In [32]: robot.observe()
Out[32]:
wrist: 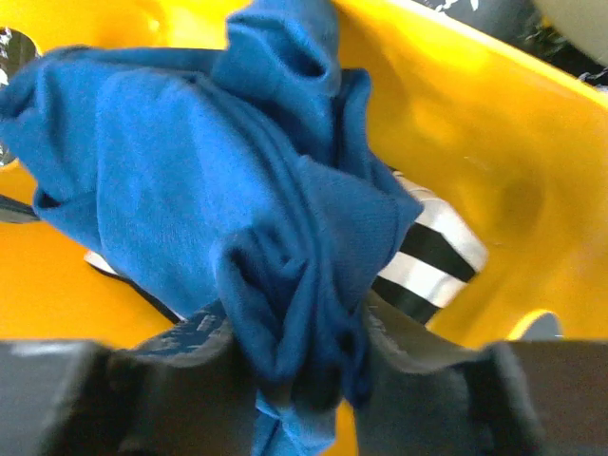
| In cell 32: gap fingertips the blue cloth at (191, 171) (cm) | 6.0 |
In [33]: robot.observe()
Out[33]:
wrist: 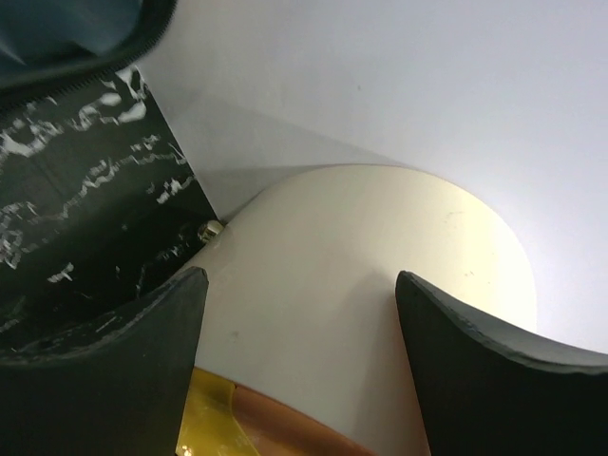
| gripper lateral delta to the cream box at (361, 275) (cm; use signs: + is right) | +2.4 |
